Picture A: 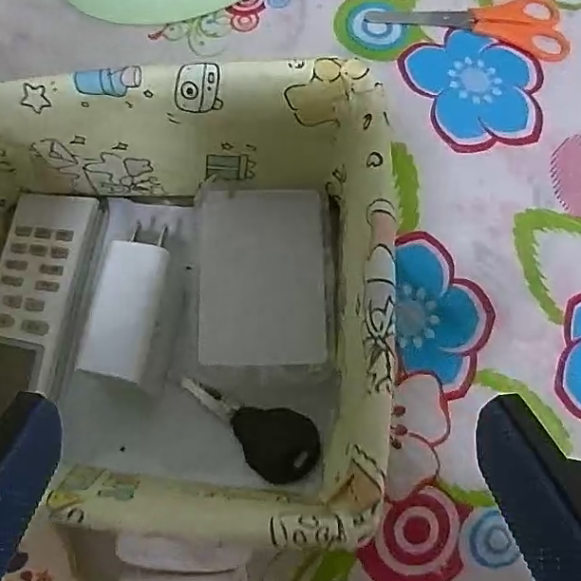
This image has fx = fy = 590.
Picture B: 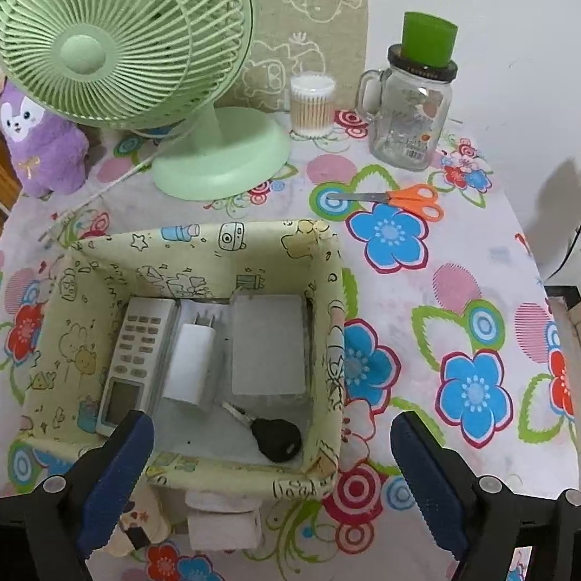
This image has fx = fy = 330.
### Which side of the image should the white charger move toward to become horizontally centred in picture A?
right

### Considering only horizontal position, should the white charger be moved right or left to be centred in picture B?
right

